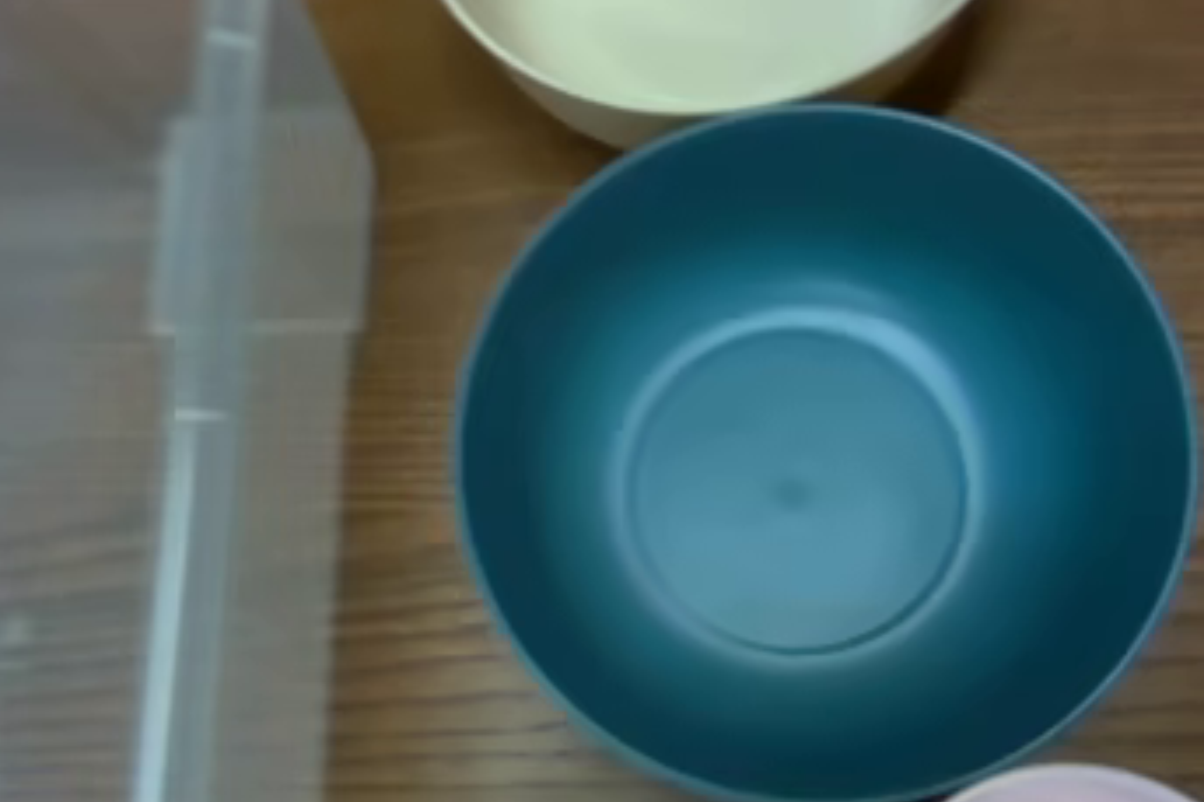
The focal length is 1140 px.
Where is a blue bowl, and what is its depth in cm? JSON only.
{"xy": [827, 415], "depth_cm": 32.4}
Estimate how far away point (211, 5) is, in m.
0.23
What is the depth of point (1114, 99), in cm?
32.5
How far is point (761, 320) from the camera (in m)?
0.33
